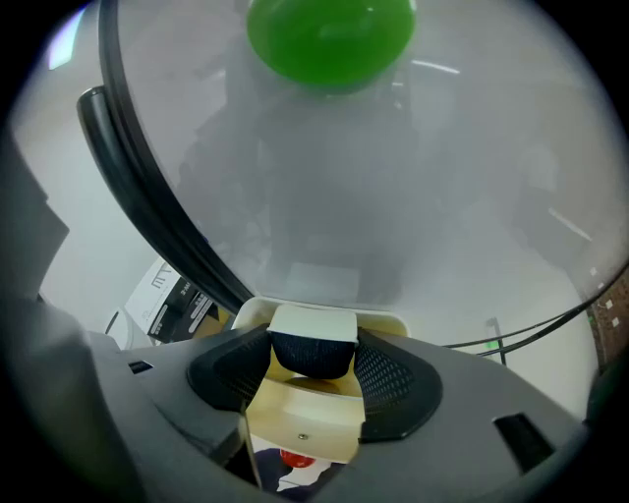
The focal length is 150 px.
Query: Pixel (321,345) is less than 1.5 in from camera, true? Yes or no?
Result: No
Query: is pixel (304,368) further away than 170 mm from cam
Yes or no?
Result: No
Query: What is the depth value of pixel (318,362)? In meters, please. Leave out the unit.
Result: 0.088
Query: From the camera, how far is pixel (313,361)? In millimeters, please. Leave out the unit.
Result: 88
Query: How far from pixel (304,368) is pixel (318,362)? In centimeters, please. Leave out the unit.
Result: 1.3
